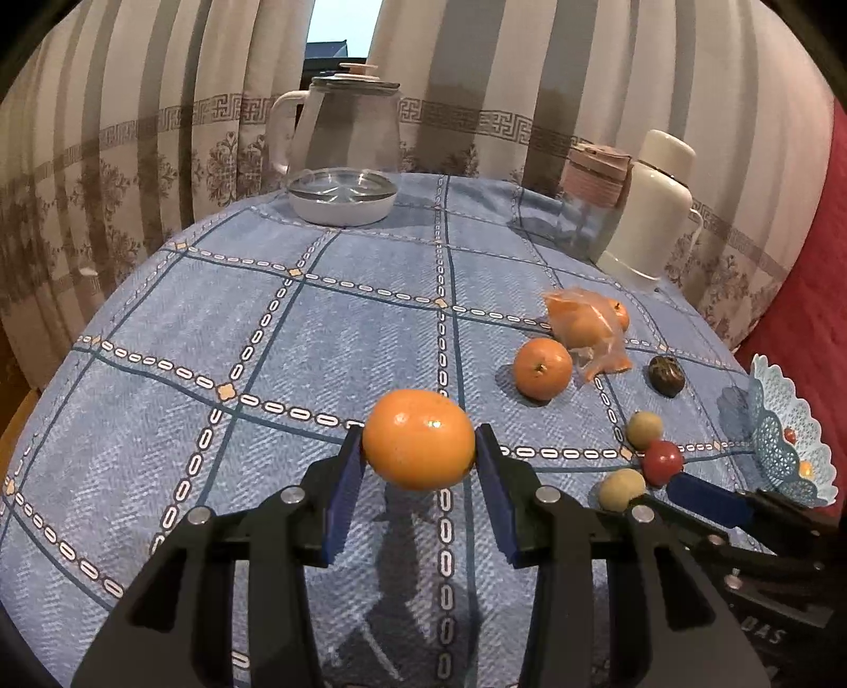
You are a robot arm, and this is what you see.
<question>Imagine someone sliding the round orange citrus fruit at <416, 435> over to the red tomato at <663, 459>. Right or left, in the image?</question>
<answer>right</answer>
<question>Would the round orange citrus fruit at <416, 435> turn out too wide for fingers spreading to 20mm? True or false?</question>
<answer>true</answer>
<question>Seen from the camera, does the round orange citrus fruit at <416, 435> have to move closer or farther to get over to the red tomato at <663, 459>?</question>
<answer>farther</answer>
